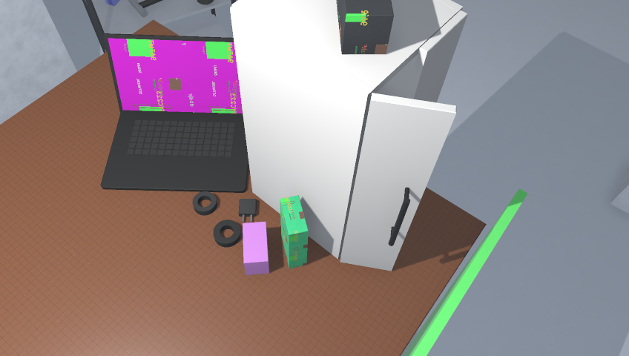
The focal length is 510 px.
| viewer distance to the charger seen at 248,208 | 1.22 m |
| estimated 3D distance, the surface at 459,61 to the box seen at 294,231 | 2.11 m |
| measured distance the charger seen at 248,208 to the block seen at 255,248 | 0.14 m |
